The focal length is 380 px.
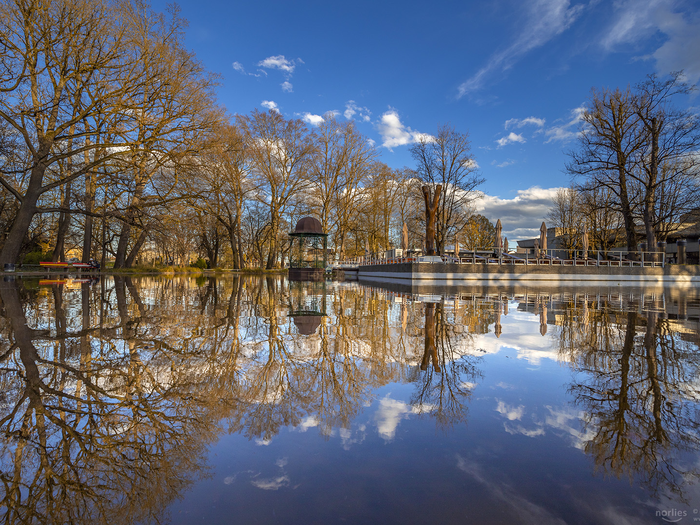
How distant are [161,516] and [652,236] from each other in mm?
31747

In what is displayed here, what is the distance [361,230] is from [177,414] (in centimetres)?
3538

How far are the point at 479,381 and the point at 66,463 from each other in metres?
2.68

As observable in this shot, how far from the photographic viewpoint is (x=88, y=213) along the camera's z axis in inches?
551

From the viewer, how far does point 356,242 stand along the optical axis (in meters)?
45.3

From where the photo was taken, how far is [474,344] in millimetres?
4388

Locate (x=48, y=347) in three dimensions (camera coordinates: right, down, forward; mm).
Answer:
(-2928, 821, 3593)

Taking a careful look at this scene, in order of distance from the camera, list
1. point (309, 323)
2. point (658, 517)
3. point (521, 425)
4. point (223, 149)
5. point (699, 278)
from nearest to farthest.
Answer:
point (658, 517)
point (521, 425)
point (309, 323)
point (223, 149)
point (699, 278)

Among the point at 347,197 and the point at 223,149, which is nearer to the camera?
the point at 223,149

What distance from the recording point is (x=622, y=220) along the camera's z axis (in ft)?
116

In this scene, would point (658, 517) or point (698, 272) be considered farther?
point (698, 272)

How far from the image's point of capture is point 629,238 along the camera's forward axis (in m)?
27.2

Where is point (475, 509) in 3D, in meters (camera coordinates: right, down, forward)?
(0.45, 0.90, 1.38)

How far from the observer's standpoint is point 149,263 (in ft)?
111

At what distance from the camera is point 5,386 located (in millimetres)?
2518

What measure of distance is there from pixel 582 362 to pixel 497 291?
1068cm

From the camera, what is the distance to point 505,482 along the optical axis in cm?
156

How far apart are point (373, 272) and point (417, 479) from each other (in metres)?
28.1

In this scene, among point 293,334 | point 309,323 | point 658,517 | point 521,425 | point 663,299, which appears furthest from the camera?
point 663,299

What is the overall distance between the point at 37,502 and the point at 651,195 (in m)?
32.2

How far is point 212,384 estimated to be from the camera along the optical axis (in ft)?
8.95

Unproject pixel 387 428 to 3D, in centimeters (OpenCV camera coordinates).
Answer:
(21, 95, 215)

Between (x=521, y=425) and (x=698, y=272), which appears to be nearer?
(x=521, y=425)
